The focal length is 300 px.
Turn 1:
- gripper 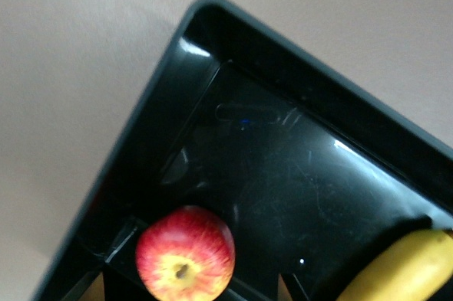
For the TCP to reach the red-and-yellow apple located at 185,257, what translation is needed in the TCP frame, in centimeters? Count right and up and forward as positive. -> [-0.6, 0.5, 3.9]
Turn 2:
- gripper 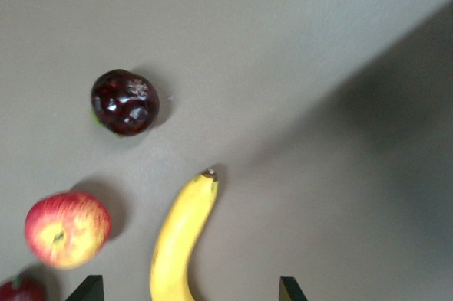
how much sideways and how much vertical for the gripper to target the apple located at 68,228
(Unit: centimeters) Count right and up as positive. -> [-12.0, 0.8]
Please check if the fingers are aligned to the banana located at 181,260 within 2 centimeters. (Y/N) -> N
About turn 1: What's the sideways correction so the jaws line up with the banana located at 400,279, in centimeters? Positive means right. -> 15.0
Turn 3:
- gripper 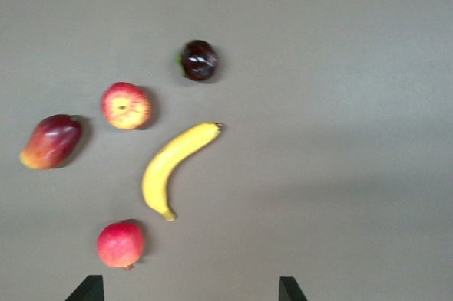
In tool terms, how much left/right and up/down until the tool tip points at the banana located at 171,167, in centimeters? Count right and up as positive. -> [-5.5, 5.3]
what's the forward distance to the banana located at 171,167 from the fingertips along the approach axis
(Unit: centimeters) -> 33.8
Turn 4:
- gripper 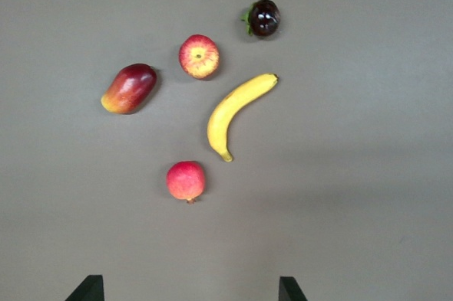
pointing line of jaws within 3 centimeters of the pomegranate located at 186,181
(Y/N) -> N
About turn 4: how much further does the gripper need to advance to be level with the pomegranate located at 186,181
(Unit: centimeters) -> 41.4
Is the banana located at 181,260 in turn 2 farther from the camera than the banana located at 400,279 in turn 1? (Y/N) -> Y
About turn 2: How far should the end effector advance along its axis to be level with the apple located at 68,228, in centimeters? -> 10.7
